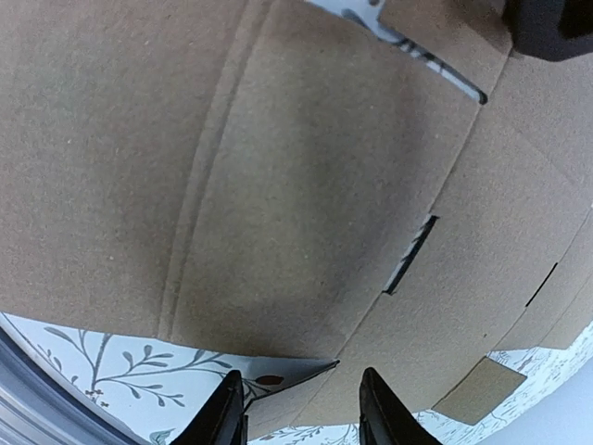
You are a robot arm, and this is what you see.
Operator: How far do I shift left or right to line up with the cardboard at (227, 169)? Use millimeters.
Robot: left: 17
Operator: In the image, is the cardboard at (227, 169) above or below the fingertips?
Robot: above
